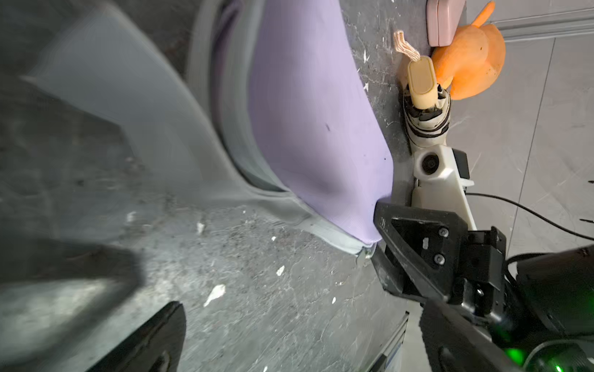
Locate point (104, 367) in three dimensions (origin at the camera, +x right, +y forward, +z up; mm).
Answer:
(-49, 64, -43)

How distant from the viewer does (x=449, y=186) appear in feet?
0.749

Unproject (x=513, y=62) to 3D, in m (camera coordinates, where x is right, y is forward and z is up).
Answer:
(0.559, 0.604, 0.298)

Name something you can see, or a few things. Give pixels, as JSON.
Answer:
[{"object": "grey zip band", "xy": [242, 140]}]

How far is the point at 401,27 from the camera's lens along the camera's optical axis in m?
0.266

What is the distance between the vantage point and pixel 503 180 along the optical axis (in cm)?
58.9

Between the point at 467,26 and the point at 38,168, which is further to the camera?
the point at 467,26

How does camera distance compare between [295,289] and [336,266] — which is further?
[336,266]

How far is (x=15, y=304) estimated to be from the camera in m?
0.076

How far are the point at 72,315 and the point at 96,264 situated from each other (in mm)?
17

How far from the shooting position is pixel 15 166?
0.230 ft

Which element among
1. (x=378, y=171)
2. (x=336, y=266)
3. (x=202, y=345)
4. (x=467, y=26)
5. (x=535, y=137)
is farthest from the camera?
(x=535, y=137)

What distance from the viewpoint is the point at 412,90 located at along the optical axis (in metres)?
0.266

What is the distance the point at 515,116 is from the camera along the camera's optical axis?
59.0cm

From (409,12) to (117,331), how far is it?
1.193 ft

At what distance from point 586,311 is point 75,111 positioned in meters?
0.310

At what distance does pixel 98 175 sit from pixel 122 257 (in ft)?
0.101

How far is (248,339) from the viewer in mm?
162
